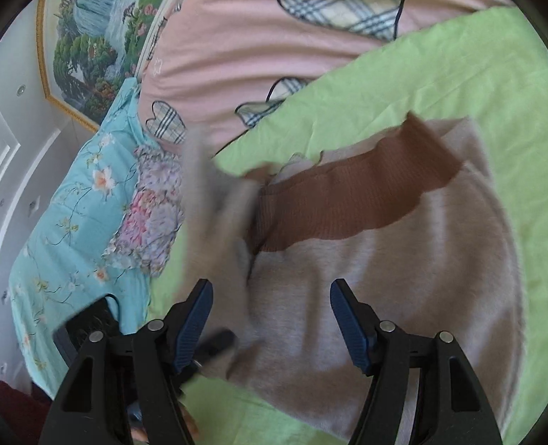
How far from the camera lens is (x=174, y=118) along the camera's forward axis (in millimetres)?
529

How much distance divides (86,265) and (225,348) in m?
0.66

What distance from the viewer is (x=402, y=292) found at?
0.405ft

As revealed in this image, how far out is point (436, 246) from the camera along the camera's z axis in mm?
113

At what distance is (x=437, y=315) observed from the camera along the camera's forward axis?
0.10 meters

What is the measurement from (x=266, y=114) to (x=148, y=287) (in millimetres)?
640

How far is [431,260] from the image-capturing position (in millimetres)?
112

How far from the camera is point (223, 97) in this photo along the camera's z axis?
16.93 inches

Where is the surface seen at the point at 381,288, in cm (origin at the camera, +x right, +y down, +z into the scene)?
(7.8, 4.7, 14.0)

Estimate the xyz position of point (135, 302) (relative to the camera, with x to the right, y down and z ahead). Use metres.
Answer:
(-0.451, 0.260, 0.574)

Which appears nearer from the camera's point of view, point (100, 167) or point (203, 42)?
point (203, 42)

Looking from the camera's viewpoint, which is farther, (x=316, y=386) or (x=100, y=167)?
(x=100, y=167)

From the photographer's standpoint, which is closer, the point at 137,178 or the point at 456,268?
the point at 456,268

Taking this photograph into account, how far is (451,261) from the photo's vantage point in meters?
0.10

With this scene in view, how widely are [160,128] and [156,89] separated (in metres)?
0.17

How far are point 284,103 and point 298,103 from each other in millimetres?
49

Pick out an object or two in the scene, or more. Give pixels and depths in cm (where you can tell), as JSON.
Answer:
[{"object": "green sheet", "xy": [433, 80]}, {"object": "pink heart-print quilt", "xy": [237, 55], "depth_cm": 32.6}]

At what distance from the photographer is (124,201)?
64.2 cm
